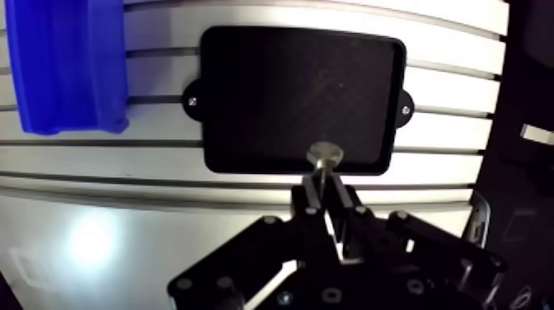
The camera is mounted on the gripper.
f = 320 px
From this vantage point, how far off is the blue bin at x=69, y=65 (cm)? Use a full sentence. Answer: The camera sees the blue bin at x=69, y=65 at a depth of 29.2 cm.
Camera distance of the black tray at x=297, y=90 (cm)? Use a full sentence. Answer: The black tray at x=297, y=90 lies at roughly 30.8 cm from the camera.
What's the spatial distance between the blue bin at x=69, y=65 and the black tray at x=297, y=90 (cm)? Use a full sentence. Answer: The distance of the blue bin at x=69, y=65 from the black tray at x=297, y=90 is about 25.2 cm.
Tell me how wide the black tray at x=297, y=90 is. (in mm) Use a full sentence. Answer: The estimated width of the black tray at x=297, y=90 is 151 mm.
